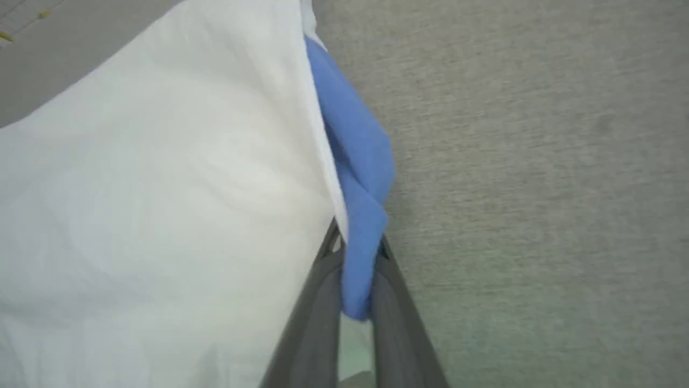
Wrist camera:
(1) Give me the depth of point x=503, y=89. Use centimeters.
Solution: From the lens, point x=503, y=89 is about 10.6 centimetres away.
(2) Give me the depth of point x=631, y=183. Use centimeters.
Solution: From the lens, point x=631, y=183 is about 8.8 centimetres away.
(3) Give me the depth of point x=486, y=76. Use centimeters.
Solution: From the lens, point x=486, y=76 is about 10.9 centimetres away.
(4) Give me the depth of point x=497, y=151. Use centimeters.
Solution: From the lens, point x=497, y=151 is about 10.2 centimetres away.
(5) Give me the depth of point x=423, y=92. Use centimeters.
Solution: From the lens, point x=423, y=92 is about 11.5 centimetres away.
(6) Give me the depth of point x=82, y=260. Use centimeters.
Solution: From the lens, point x=82, y=260 is about 16.2 centimetres away.
